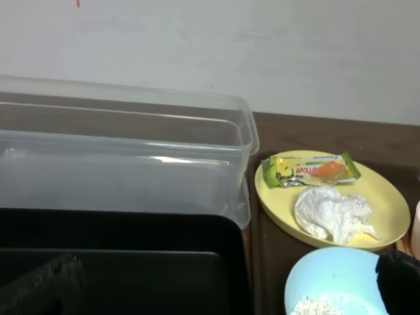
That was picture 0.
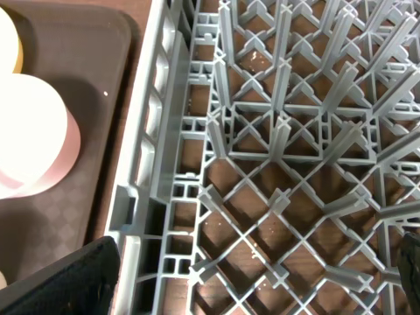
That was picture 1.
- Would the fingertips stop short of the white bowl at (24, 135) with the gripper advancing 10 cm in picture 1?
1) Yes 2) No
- 1
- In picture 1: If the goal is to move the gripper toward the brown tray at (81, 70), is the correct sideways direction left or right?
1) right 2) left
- 2
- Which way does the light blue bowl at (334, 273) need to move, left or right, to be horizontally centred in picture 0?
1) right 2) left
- 2
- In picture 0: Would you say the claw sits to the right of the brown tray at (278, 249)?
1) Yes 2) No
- 2
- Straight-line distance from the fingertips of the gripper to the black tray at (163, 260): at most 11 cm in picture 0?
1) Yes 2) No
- 2
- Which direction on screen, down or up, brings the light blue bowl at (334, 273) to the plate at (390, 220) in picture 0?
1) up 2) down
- 1
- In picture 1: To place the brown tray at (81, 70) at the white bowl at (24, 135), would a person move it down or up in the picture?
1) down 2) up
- 1
